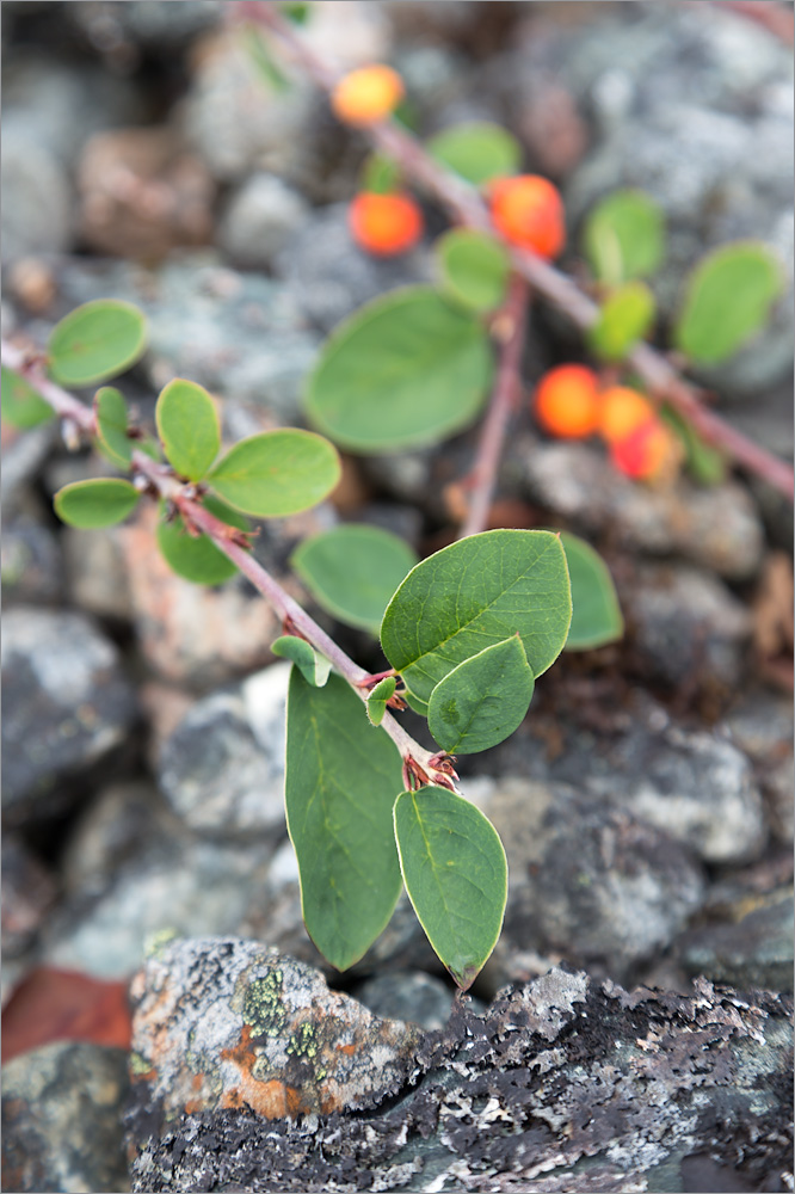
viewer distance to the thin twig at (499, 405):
17.6 cm
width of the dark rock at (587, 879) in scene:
3.0 cm
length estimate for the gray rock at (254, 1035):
3.1 cm
